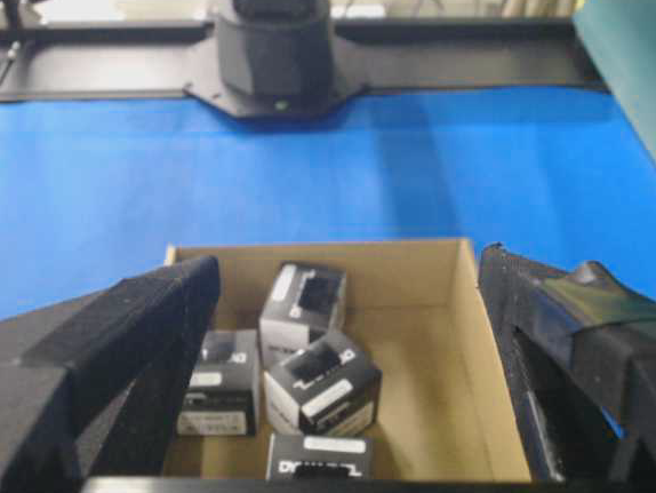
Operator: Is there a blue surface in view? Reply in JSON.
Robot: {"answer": "yes"}
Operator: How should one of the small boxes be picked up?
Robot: Grip opposite sides gently, without crushing it.
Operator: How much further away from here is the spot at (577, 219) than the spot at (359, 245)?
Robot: 0.137 m.
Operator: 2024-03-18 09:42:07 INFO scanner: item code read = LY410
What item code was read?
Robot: LY410
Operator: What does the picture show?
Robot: A robot gripper's dark fingers frame an open cardboard box holding several small black-and-white boxes, with a blue surface behind it.
